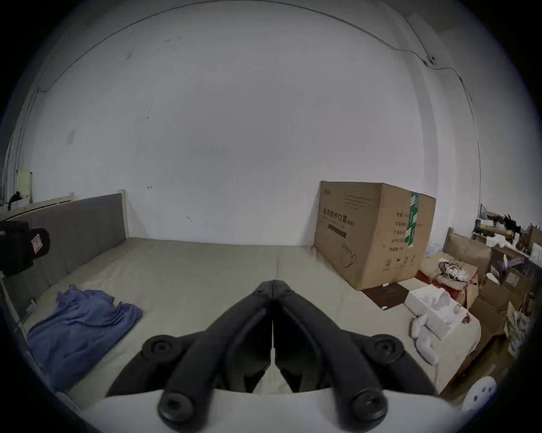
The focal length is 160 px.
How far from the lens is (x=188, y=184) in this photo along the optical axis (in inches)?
38.55

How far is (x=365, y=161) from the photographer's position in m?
1.080

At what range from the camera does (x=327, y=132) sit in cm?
101.5

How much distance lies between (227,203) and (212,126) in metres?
0.538

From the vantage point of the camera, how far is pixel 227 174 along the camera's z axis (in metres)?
1.007

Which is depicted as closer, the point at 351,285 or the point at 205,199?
the point at 351,285

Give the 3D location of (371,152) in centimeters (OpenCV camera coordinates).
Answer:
(81.9, -52.5, 106.5)

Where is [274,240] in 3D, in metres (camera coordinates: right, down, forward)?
(0.026, 0.169, 1.143)

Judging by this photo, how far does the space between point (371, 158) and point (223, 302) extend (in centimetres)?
137.9

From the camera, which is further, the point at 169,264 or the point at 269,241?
the point at 269,241

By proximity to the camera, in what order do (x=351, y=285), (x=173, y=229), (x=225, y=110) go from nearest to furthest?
(x=351, y=285) < (x=225, y=110) < (x=173, y=229)

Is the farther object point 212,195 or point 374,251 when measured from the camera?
point 212,195

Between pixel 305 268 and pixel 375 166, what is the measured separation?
99.9 cm

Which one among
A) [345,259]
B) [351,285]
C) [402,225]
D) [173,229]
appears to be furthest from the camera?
[173,229]

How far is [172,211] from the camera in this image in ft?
3.270

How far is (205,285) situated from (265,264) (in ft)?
1.140

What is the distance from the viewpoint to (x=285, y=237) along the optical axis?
1.152 meters

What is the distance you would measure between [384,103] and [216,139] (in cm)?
149.6

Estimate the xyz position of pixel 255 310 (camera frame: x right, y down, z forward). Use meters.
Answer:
(-0.008, 0.050, 0.076)

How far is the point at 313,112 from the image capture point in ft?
3.198

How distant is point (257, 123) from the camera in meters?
0.958

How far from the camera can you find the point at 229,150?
0.975 m

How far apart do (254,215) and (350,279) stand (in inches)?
28.19
